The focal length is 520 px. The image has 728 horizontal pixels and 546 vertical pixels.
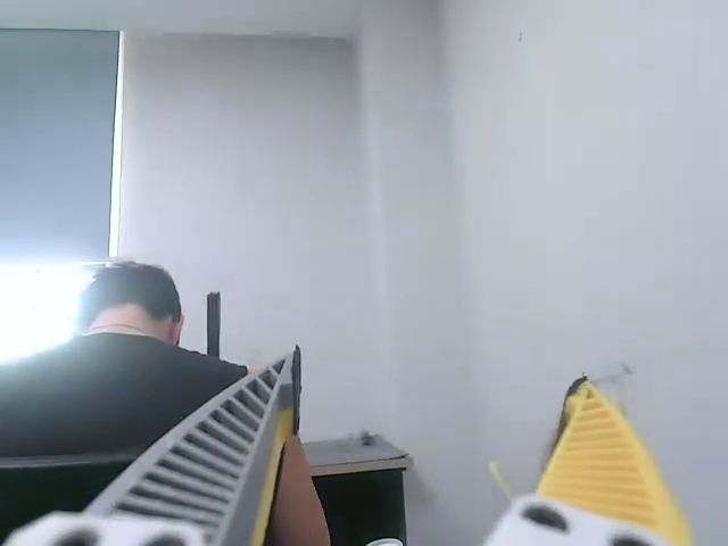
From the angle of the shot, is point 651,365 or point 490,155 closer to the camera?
point 651,365

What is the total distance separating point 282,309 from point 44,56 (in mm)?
1265

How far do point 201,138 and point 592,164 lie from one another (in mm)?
1345

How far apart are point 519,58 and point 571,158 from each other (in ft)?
1.165

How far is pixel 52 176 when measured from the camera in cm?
182.8

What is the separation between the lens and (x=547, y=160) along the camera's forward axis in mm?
1196

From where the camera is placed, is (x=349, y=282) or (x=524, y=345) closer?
(x=524, y=345)

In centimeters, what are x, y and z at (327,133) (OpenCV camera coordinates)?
(-8.6, -48.9, 190.6)

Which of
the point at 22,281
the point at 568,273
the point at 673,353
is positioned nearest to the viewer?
the point at 673,353

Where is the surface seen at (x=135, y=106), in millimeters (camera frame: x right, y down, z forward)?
(-776, -579, 1880)

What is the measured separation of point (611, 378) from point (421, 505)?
2.836ft

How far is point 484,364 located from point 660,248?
0.766m

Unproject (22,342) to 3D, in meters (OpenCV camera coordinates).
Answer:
(-1.101, 0.257, 1.741)

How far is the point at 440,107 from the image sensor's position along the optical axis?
1776 millimetres

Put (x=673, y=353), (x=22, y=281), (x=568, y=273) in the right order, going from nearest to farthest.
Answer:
(x=673, y=353) < (x=568, y=273) < (x=22, y=281)

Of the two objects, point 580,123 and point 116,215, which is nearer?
point 580,123

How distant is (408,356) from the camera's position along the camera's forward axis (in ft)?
5.504

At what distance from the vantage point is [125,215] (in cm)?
182.4

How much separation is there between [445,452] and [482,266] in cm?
60.2

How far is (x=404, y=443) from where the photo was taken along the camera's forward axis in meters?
1.648

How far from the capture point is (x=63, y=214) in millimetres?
1818

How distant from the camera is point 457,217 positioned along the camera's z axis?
1696 mm

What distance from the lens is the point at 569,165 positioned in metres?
1.117
